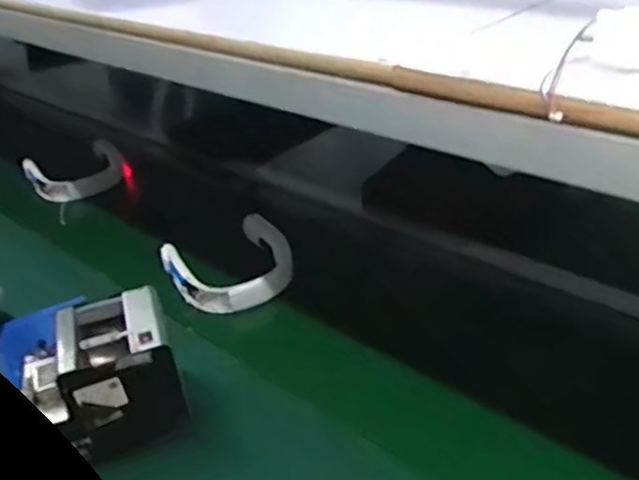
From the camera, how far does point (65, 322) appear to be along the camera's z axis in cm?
83.7

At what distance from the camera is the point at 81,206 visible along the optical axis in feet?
4.643

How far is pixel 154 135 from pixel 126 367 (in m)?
1.160

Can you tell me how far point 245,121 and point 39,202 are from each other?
0.507 m

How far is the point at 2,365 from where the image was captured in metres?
1.009

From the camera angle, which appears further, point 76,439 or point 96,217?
point 96,217

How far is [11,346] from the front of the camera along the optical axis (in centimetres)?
99.8

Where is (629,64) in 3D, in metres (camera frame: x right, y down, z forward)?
(0.224, -0.127, 0.489)

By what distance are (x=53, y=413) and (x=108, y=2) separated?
544 millimetres

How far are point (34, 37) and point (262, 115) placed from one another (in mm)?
788

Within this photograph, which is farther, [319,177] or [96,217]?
[319,177]

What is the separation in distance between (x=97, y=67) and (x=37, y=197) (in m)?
0.317

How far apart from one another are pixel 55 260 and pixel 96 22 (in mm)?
488

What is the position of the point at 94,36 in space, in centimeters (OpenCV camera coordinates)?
(-26.5, -24.0, 79.5)

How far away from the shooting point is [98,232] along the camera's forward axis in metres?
1.295

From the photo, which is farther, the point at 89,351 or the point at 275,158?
the point at 275,158

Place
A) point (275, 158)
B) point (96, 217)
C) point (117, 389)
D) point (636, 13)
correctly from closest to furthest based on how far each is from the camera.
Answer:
point (636, 13)
point (117, 389)
point (96, 217)
point (275, 158)

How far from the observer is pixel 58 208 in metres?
1.452

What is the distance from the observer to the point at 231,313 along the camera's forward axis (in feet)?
3.492

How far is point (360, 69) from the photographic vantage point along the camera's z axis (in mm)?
554

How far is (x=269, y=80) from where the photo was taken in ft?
2.030

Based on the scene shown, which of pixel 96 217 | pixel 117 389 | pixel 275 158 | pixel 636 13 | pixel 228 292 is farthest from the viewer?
pixel 275 158

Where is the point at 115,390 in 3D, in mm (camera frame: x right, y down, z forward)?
(-232, 171, 768)
